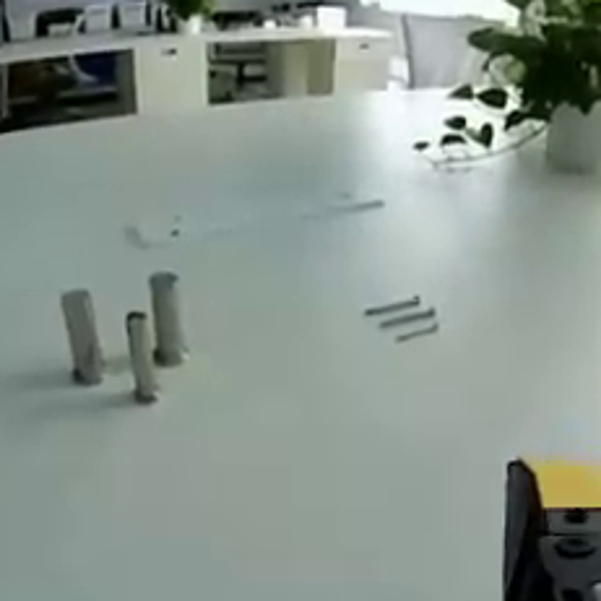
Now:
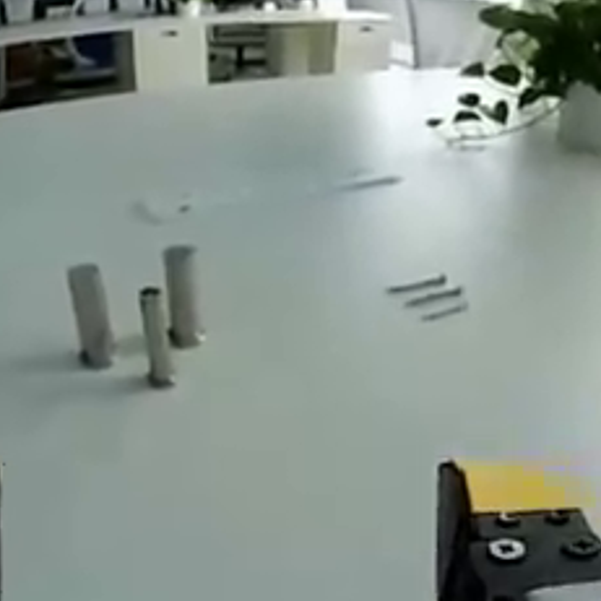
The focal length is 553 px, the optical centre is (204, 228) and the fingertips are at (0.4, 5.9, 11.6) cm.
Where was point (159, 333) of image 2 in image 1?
[144, 353]
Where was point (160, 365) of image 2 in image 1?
[144, 383]
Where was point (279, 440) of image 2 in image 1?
[256, 453]
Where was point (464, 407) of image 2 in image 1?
[442, 426]
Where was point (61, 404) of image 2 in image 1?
[51, 420]
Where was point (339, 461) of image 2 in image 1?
[313, 473]
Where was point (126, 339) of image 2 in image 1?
[114, 358]
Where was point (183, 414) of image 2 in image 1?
[168, 430]
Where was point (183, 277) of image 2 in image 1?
[168, 301]
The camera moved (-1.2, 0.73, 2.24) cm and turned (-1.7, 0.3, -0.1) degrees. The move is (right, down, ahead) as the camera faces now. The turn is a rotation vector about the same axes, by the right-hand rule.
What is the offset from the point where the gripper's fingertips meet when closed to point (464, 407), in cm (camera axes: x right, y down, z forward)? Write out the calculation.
Match in image 1: (442, 426)
Lens distortion: too large to triangulate
Estimated depth ≈ 28.4 cm
Right of the camera ≈ 15.1 cm
Down from the camera ≈ 10.4 cm
Offset = (right, down, depth) - fingertips = (15.1, 10.4, 28.4) - (0.4, 5.9, 11.6) = (14.7, 4.5, 16.8) cm
If I closed now, would that point be between the fingertips? no
